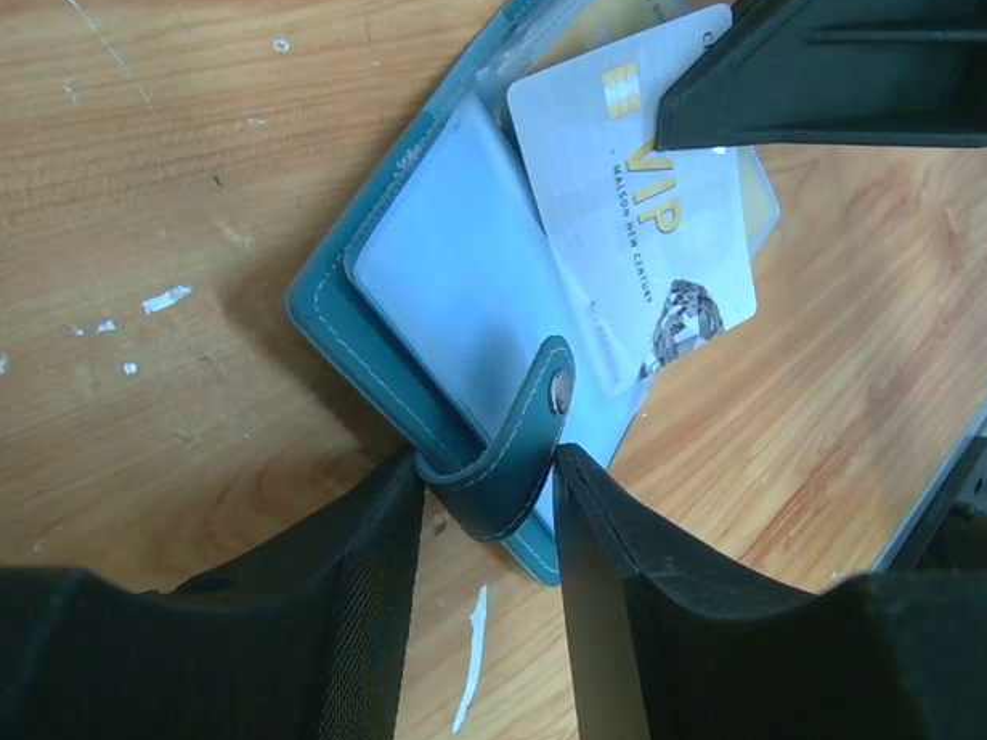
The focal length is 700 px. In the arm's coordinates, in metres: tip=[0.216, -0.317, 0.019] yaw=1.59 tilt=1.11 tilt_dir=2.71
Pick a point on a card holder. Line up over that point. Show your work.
Card holder: pixel (499, 458)
Where the gripper would land: (482, 456)
Error right in the picture ≈ -0.008 m (measured in the arm's xy plane; from this camera angle, the point appears right of the landing spot)
Error up in the picture ≈ 0.000 m
Picture right, in the arm's axes = (cos(yaw), sin(yaw)) = (cos(1.59), sin(1.59)) = (-0.019, 1.000)
Picture up, in the arm's axes = (-sin(yaw), cos(yaw)) = (-1.000, -0.019)
Move = error right · picture right + error up · picture up = -0.008 · (-0.019, 1.000) + 0.000 · (-1.000, -0.019) = (0.000, -0.008) m
Goal = tip + move = (0.216, -0.317) + (0.000, -0.008) = (0.216, -0.325) m
Length of the move = √(0.000² + (-0.008)²) = 0.008 m
Lined up before the move (within 0.02 m)? 0.008 < 0.02, so yes
